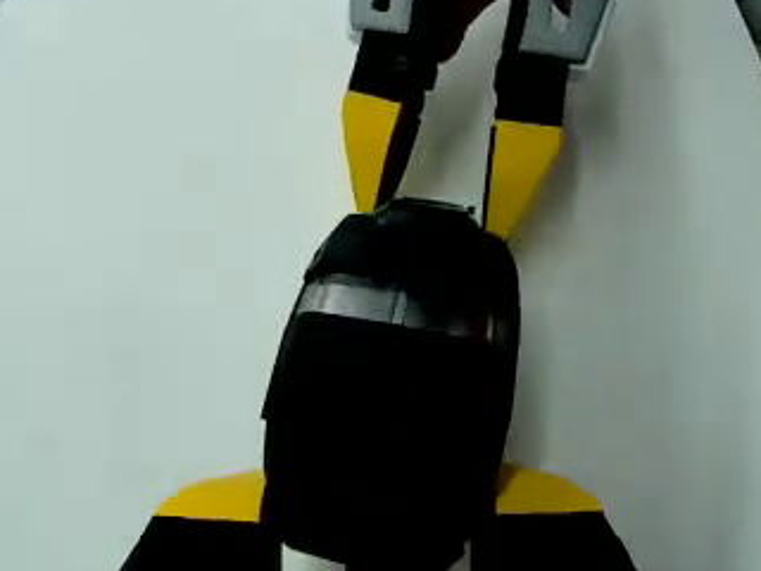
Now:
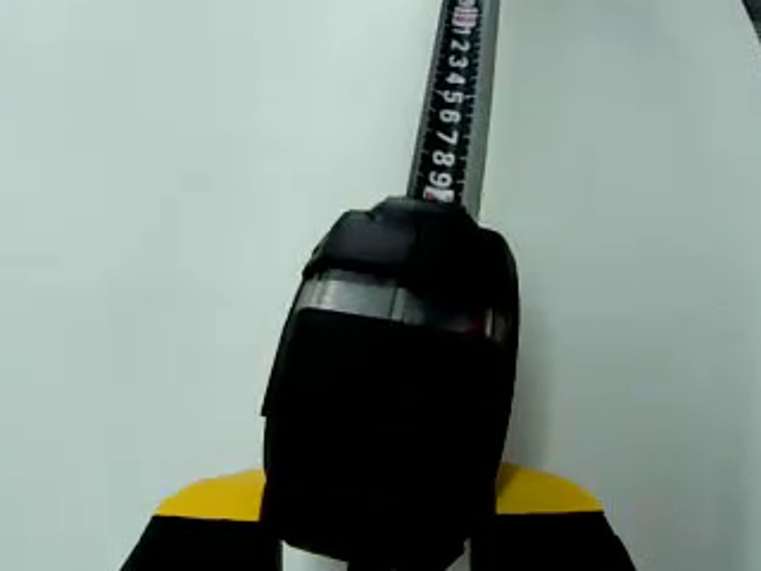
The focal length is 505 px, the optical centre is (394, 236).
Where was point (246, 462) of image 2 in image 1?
[246, 464]
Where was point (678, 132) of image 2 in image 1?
[679, 150]
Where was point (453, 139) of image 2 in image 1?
moved
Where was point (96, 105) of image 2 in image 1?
[109, 107]
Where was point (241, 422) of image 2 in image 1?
[240, 426]
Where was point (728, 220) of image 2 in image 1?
[727, 236]
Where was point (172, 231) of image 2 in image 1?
[182, 232]
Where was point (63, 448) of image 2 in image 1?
[63, 442]
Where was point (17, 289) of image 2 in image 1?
[24, 282]
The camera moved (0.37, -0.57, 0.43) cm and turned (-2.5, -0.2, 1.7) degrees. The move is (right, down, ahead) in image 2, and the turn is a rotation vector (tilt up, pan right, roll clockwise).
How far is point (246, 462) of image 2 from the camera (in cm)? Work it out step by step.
Same point in image 1: (246, 464)
Lens distortion: too large to triangulate
Depth ≈ 15.5 cm
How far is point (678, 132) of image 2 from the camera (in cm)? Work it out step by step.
Same point in image 1: (679, 150)
Lens distortion: too large to triangulate
Depth ≈ 20.7 cm
